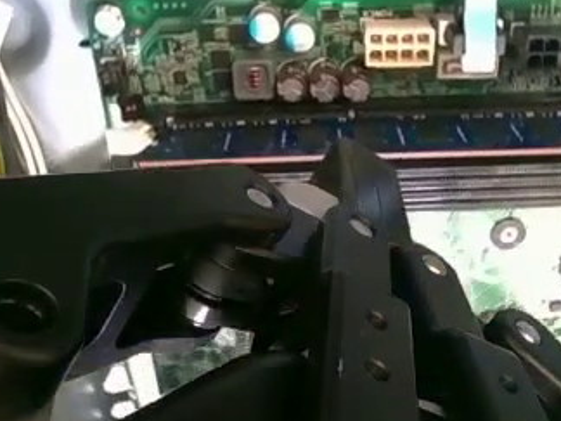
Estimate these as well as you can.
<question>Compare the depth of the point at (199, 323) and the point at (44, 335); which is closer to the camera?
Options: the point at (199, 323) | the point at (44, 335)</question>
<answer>the point at (44, 335)</answer>
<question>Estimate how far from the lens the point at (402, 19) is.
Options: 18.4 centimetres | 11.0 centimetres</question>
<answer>18.4 centimetres</answer>
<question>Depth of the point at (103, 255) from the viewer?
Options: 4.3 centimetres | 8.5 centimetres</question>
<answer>8.5 centimetres</answer>
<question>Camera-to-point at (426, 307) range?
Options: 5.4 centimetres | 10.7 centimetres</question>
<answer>10.7 centimetres</answer>
